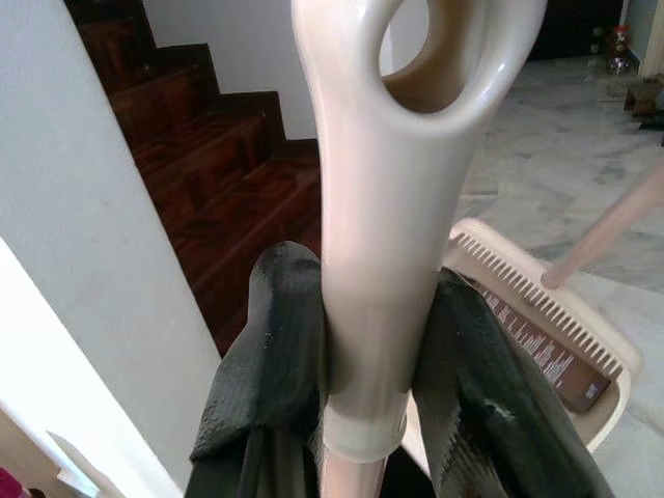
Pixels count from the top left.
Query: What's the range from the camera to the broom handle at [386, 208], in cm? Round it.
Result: 6 centimetres
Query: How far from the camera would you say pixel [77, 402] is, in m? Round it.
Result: 0.53 metres
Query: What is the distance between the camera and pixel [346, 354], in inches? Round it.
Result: 3 inches
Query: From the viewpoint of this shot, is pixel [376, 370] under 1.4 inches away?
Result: no
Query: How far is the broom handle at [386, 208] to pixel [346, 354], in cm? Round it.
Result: 3 centimetres
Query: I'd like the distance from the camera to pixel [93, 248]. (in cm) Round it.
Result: 43 centimetres
